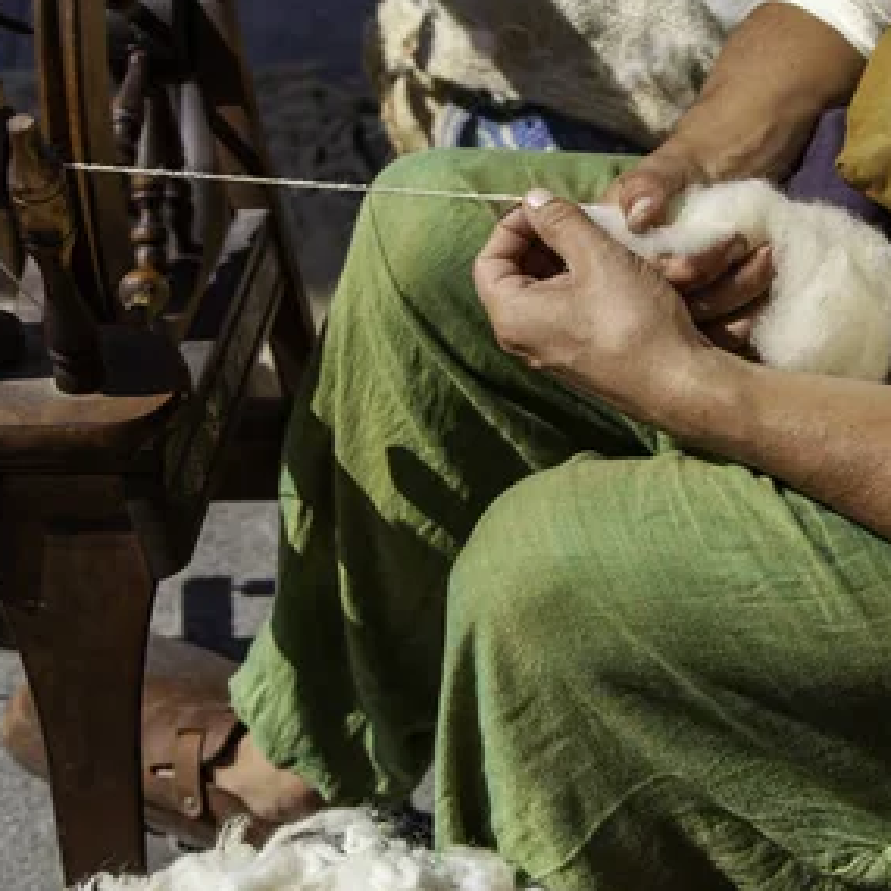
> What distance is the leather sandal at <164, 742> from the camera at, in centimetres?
190.1 cm
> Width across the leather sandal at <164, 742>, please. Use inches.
4.7 in
